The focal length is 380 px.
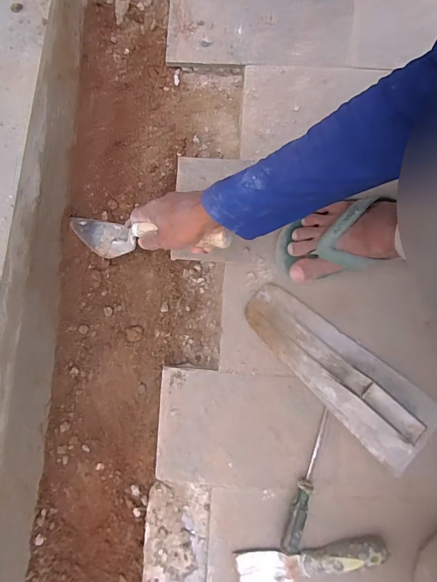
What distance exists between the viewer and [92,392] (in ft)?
1.931

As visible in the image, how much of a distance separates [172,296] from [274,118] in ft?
1.004

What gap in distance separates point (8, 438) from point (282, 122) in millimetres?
571

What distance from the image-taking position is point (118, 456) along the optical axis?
0.586 m

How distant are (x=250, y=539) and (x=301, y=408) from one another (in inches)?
7.43

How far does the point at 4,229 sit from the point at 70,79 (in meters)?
0.275

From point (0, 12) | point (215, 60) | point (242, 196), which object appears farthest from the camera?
point (215, 60)

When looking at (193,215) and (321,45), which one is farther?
(321,45)

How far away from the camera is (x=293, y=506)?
0.543 m

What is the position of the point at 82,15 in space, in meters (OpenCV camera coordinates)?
(-0.214, -0.435, 0.547)

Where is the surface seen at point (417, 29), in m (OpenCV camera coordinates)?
(0.294, -0.387, 0.546)

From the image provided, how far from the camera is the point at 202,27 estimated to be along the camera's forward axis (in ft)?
1.773

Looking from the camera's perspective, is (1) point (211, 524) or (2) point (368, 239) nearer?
(2) point (368, 239)

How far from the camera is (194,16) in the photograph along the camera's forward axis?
0.538 meters

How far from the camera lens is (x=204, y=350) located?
582 mm

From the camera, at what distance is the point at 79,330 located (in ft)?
1.941

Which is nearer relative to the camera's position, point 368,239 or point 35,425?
point 368,239

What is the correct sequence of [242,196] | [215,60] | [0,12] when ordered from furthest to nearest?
1. [215,60]
2. [0,12]
3. [242,196]

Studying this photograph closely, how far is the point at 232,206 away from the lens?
38.5 centimetres

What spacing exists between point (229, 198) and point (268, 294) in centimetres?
20.7

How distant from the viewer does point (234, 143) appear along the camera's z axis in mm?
579

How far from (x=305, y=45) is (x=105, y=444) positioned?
66.8cm

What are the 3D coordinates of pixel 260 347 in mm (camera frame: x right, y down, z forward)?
(57, 76, 553)
